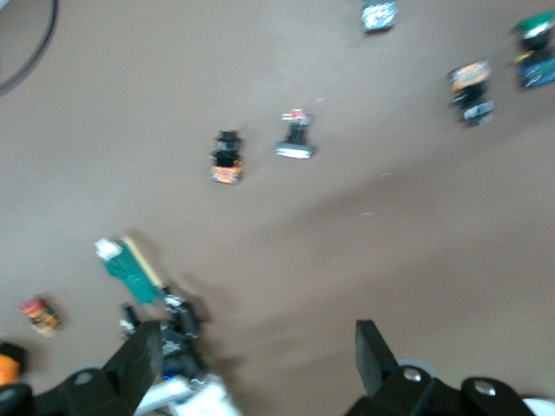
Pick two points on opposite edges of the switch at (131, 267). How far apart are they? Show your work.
Real size: about 5.4 cm
Endpoints: (118, 278), (144, 259)
Size in the image = sqrt((144 - 118)^2 + (278 - 259)^2) = 32 px
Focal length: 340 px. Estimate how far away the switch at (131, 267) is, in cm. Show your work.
Depth = focal length * real size / size in the image = 340 * 5.4 / 32 = 57.4 cm
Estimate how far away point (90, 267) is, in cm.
63.2
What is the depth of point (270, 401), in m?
0.66
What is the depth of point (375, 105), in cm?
46.3
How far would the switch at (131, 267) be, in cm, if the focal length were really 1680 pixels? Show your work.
Depth = focal length * real size / size in the image = 1680 * 5.4 / 32 = 283.5 cm
